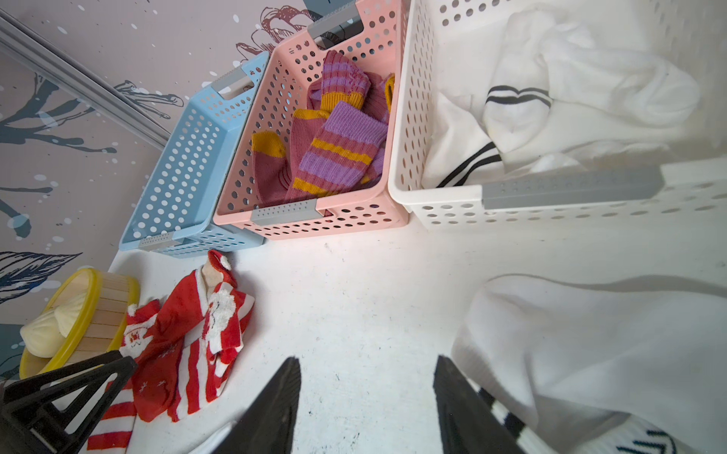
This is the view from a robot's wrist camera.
The white sock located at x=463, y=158 doesn't move. Which direction in the frame, up or down, does the white basket located at x=465, y=35 have to travel to reach it?
a) down
b) up
Answer: a
Must the white basket located at x=465, y=35 travel right to line up horizontally with the gripper, which stays where it is?
a) No
b) Yes
Answer: a
Could you check whether the white sock is right or left of the gripper in this image?
a) right
b) left
Answer: a
